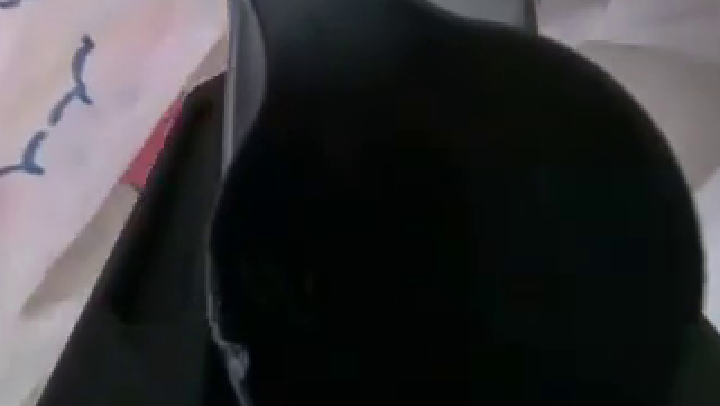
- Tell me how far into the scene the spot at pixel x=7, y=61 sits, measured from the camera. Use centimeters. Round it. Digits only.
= 15
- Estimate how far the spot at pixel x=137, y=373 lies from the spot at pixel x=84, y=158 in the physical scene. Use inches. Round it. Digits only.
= 5
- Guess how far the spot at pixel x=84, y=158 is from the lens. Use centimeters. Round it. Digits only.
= 18
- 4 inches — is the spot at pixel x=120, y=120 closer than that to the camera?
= Nope.
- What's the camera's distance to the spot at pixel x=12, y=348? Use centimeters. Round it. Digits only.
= 18
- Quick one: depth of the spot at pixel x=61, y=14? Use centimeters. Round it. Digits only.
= 15
